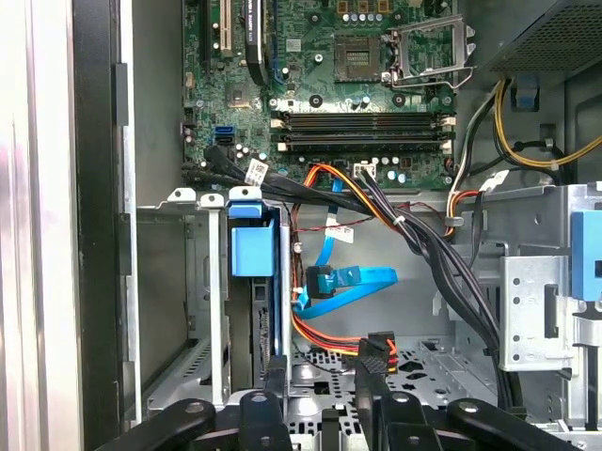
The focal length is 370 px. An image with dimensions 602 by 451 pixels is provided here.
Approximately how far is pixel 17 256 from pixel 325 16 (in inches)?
11.98

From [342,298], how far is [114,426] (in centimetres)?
14.4

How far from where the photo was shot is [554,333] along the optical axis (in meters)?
0.194

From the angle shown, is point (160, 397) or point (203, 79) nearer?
point (160, 397)

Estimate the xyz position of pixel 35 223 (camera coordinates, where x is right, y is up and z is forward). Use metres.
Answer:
(-0.129, 0.003, 0.181)

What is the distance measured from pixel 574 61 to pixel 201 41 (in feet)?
1.012

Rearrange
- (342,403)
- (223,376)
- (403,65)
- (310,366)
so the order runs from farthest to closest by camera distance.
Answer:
(403,65) > (310,366) > (342,403) > (223,376)

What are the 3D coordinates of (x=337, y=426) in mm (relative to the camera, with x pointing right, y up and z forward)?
(20, -100, 189)

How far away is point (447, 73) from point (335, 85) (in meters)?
0.097

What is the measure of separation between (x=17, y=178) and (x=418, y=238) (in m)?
0.249

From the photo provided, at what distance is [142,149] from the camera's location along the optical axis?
24.6cm

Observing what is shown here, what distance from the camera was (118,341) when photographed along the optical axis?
186 mm

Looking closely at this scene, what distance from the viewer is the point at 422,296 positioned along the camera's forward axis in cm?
35.6

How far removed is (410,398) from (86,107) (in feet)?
0.627

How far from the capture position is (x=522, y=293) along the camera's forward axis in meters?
0.193

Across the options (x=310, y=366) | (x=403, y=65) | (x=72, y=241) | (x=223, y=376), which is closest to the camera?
(x=72, y=241)

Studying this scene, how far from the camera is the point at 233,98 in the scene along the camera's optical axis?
1.101 feet

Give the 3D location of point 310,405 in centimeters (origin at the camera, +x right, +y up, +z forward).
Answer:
(0.7, -10.6, 22.3)

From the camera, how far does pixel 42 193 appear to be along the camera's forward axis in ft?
0.594

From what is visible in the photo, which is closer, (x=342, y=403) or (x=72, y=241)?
(x=72, y=241)

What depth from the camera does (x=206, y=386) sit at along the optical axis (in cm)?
23.2

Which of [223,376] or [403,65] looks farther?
[403,65]

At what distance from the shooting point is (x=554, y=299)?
0.193 m
